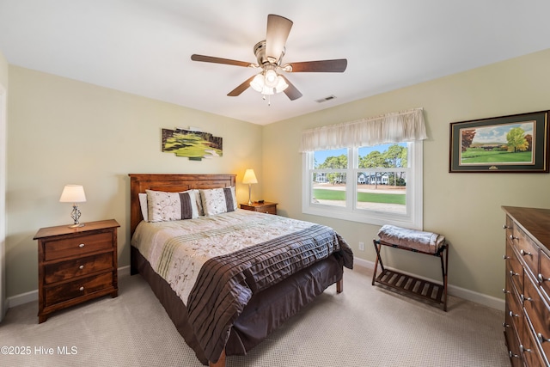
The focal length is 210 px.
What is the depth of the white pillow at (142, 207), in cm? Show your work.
Edge pixels: (143, 193), (144, 220)
Actual size ~ 37.6 cm
Size in the image = sqrt((144 - 143)**2 + (220 - 193)**2) = 27 px
Depth = focal length * actual size / size in the image = 210 * 37.6 / 27 = 292.4 cm
